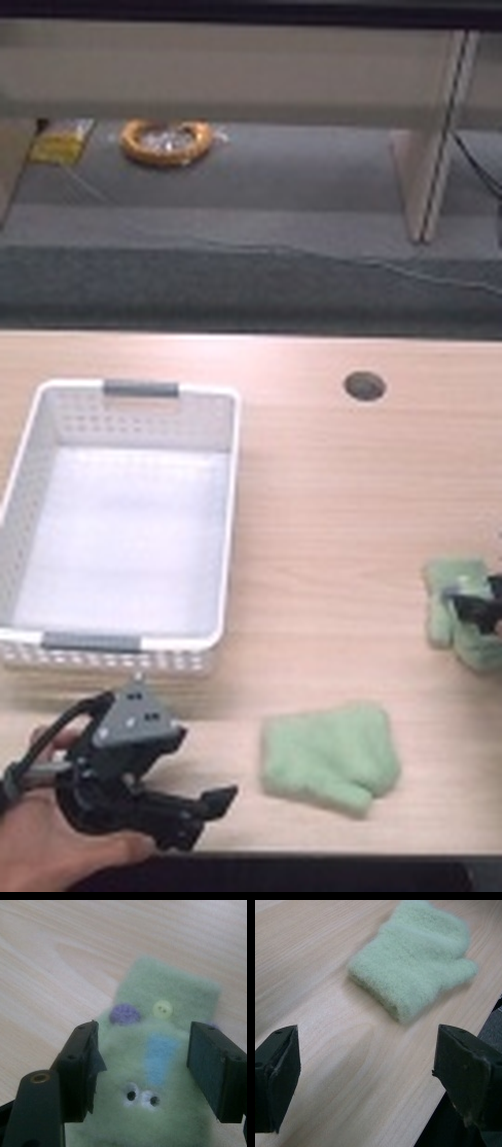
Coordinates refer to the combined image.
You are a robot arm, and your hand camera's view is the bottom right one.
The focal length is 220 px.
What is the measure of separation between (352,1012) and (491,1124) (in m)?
0.101

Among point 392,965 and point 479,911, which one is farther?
point 479,911

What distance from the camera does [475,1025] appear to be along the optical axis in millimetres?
179

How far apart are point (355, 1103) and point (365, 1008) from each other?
0.063m

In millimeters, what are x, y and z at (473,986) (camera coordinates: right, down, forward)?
(79, -31, 199)

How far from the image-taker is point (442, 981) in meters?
0.168

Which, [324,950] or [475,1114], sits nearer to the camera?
[475,1114]

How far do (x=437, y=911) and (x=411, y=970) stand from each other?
2.80 inches

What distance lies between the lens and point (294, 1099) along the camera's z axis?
11.4 cm

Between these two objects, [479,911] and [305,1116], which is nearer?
[305,1116]

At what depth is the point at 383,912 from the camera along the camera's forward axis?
212 mm

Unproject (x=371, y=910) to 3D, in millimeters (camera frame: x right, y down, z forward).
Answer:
(-7, -105, 208)

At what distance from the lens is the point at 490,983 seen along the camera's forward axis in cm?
20.7

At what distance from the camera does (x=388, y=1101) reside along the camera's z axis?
0.426 feet

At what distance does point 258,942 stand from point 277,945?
1.4 cm

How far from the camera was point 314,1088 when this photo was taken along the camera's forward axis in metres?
0.119

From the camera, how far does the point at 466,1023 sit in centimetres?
17.7
